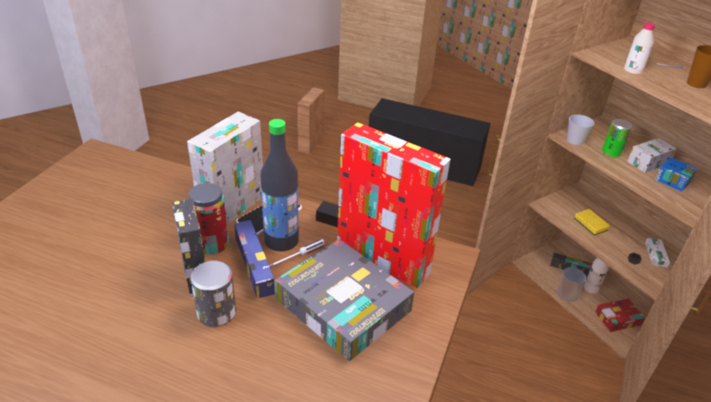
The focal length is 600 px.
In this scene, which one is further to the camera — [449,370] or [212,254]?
[449,370]

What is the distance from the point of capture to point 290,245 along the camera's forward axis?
1.30 m

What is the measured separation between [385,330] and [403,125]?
75.45 inches

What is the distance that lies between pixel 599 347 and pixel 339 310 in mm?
1511

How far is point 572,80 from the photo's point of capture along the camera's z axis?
206.9cm

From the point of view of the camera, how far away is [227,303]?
1.11 metres

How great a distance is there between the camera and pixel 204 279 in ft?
3.54

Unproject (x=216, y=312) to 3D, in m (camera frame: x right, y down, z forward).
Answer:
(-0.256, 0.206, 1.103)

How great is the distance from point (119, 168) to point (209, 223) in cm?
43.4

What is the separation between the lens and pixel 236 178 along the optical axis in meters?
1.33

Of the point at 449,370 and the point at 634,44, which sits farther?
the point at 449,370

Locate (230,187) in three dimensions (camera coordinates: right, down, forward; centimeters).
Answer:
(-27.6, -3.0, 131.8)

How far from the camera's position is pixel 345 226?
1.27 meters

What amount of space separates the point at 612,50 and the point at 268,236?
1401mm

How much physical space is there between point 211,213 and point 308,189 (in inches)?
67.23

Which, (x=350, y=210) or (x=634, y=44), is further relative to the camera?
(x=634, y=44)

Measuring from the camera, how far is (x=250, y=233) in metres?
1.27

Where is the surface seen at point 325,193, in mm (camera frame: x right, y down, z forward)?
(-144, -35, 2897)

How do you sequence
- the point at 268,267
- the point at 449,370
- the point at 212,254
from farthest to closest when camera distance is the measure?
1. the point at 449,370
2. the point at 212,254
3. the point at 268,267

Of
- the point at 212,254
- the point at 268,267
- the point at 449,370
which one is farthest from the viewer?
the point at 449,370

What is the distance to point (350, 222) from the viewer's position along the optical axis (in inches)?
49.22

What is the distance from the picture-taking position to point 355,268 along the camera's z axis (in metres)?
1.19

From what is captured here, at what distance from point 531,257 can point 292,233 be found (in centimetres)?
160.5
